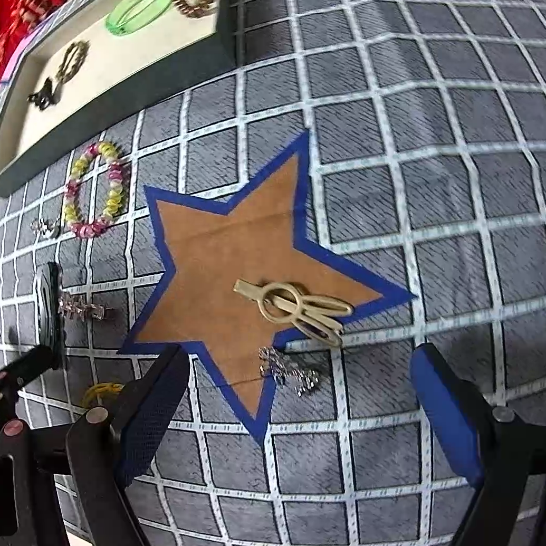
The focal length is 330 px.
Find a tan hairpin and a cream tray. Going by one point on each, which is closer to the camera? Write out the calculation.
Tan hairpin: pixel (311, 315), depth ≈ 15.0 cm
Cream tray: pixel (135, 58), depth ≈ 20.8 cm
Compare the depths: 15.0 < 20.8
Closer: tan hairpin
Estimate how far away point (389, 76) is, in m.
0.159
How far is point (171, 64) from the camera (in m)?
0.163
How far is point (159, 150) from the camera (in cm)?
18.6
